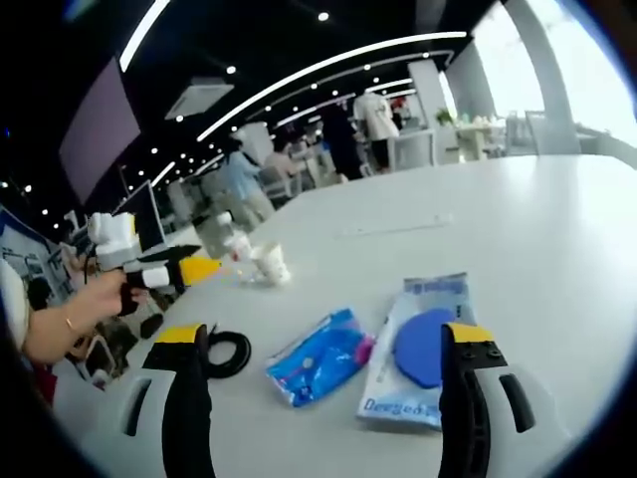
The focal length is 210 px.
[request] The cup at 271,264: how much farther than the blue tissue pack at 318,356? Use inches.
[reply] 7.7
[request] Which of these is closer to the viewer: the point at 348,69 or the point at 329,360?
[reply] point at 329,360
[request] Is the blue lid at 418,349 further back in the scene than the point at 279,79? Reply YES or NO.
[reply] NO
